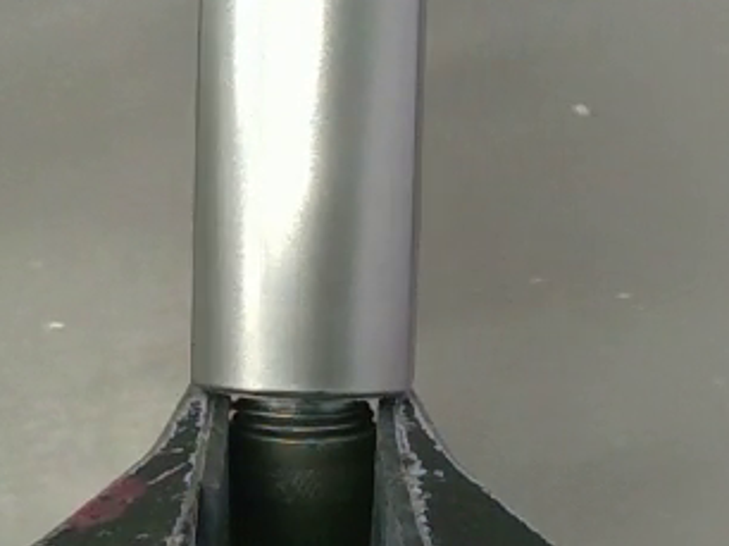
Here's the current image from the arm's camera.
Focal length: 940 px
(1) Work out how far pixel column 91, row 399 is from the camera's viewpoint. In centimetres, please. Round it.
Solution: roughly 29 centimetres
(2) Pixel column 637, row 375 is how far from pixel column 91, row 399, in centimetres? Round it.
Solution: roughly 17 centimetres
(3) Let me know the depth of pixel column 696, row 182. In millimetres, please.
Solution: roughly 307 millimetres
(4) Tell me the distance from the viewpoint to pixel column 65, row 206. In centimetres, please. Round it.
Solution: roughly 31 centimetres
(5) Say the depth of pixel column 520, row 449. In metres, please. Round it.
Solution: roughly 0.29 metres
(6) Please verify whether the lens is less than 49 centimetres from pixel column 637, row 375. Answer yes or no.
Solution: yes
